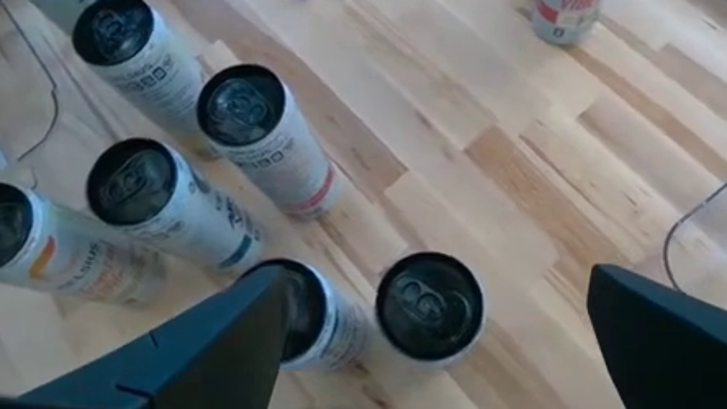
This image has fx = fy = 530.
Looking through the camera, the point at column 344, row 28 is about 50.5 centimetres away.
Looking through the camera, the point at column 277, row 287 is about 9.9 centimetres away.
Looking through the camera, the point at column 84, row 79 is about 53.1 centimetres away.
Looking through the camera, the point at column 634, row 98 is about 44.0 centimetres away.
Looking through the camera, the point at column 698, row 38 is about 44.7 centimetres away.
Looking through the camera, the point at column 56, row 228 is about 32.8 centimetres away.
